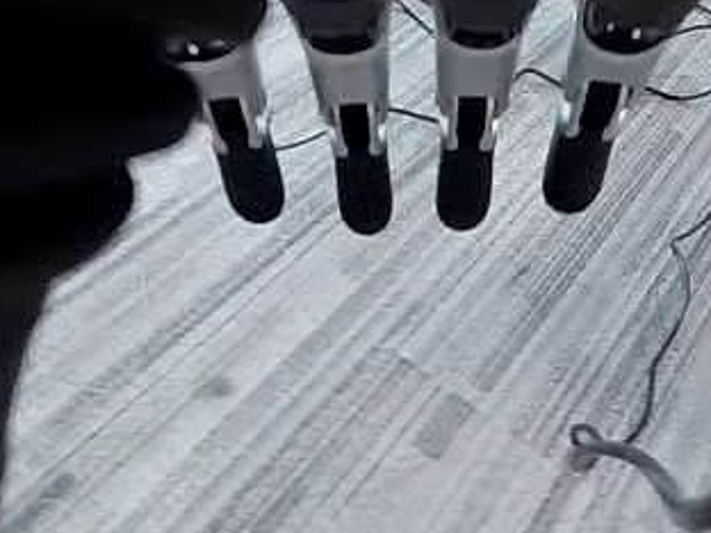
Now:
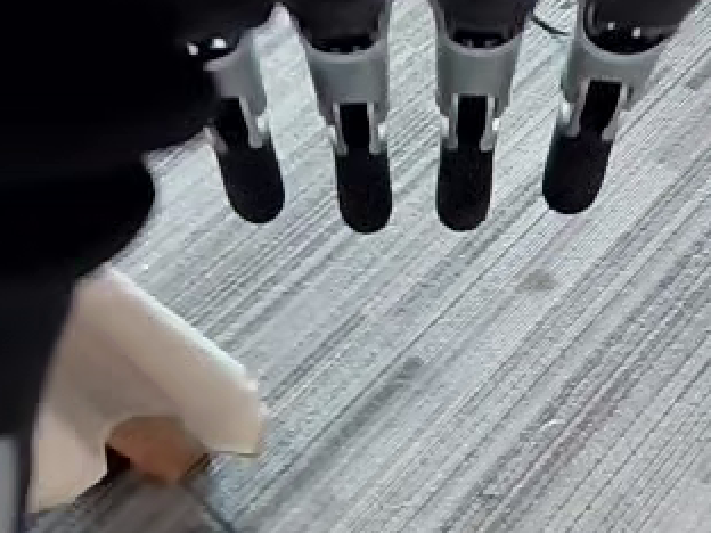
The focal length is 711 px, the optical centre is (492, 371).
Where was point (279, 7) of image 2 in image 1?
on the gripper
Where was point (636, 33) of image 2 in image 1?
on the gripper
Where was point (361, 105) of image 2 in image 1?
on the gripper
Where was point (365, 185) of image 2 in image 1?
on the gripper
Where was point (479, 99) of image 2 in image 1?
on the gripper
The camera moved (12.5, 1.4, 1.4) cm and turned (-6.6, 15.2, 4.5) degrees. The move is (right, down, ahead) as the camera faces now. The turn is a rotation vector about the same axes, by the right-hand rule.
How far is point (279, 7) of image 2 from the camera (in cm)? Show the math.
In image 1: it moves with the camera, so can't triangulate
Depth by eye ≈ 10.8 cm
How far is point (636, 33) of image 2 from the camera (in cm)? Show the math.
In image 1: it moves with the camera, so can't triangulate
Depth by eye ≈ 15.6 cm
